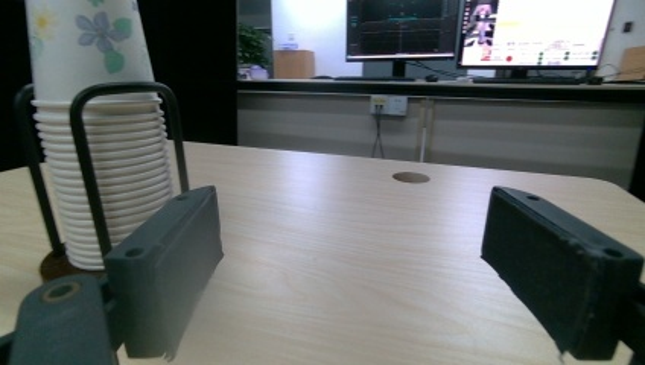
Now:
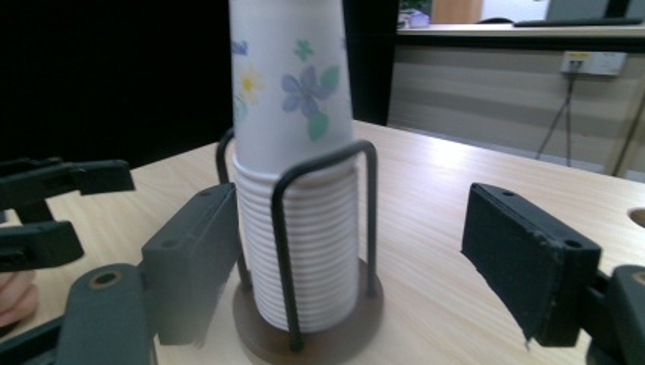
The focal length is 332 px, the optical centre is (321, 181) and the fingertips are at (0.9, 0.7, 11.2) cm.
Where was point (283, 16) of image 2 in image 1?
out of view
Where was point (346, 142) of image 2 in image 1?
[143, 80]
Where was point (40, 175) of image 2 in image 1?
out of view
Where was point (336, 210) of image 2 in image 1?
[141, 140]
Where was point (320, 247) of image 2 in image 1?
[128, 173]
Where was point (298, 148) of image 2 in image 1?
[95, 77]
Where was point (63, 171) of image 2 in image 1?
out of view
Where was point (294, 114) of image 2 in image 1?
[90, 48]
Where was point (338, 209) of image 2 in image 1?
[143, 139]
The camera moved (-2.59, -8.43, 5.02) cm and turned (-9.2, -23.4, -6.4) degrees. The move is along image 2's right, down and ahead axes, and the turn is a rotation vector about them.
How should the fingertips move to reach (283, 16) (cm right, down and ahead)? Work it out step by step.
In image 1: out of view, so can't triangulate
Depth ≈ 13.8 cm
Right of the camera = (x − centre x) × depth ÷ focal length = (283 − 321) × 13.8 ÷ 332 = -1.6 cm
Down from the camera = (y − centre y) × depth ÷ focal length = (16 − 181) × 13.8 ÷ 332 = -6.9 cm
Offset = (right, down, depth) − fingertips = (-1.6, -6.9, 13.8) − (0.9, 0.7, 11.2) = (-2.5, -7.6, 2.6) cm
Between the fingers? no
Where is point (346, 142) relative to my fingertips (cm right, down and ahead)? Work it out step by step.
In image 1: (143, 80)
Lens distortion: small
Without the rotation = (143, 80) rotated by (9.2, 23.4, 6.4) degrees = (301, 22)
Shift in y = 22 − 142 = -120 px
Pixels from centre = 22 − 181 = -159 px
Depth = (focal length × move down − pixels from centre × move ahead) ÷ shift = (332 × (-8.43) − (-159) × 5.02) ÷ (-120) = (-2798.76 − (-798.18)) ÷ (-120) = -2000.58 ÷ (-120) = 16.7 cm
Right of the camera = (x − centre x) × depth ÷ focal length = (346 − 321) × 16.7 ÷ 332 = 1.3 cm
Down from the camera = (y − centre y) × depth ÷ focal length = (142 − 181) × 16.7 ÷ 332 = -2.0 cm
Offset = (right, down, depth) − fingertips = (1.3, -2.0, 16.7) − (0.9, 0.7, 11.2) = (0.4, -2.7, 5.5) cm
Between the fingers? no
